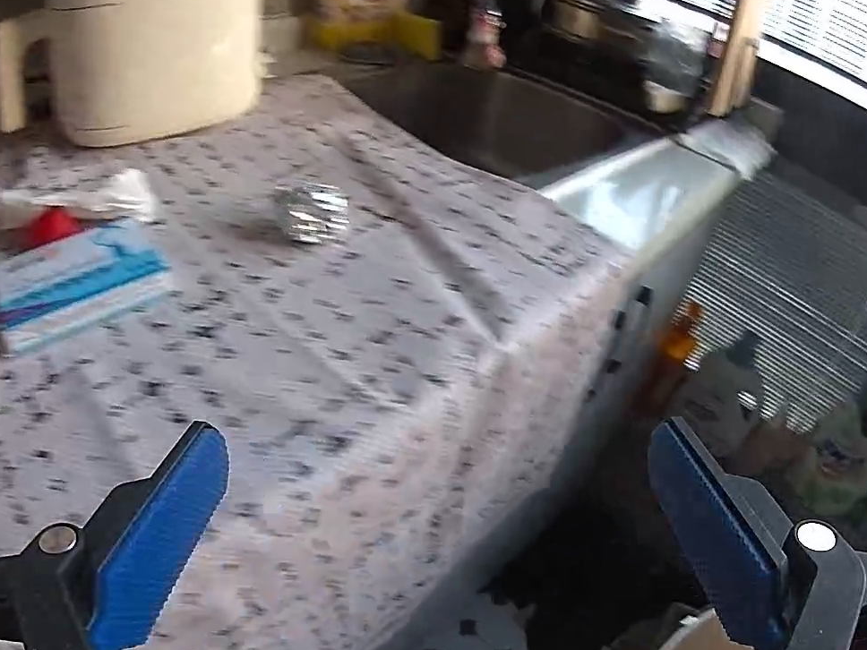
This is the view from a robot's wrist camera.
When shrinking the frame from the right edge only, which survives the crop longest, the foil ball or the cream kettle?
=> the cream kettle
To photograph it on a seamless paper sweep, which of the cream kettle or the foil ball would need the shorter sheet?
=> the foil ball
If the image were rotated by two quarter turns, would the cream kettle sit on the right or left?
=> right
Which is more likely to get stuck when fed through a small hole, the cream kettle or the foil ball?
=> the cream kettle
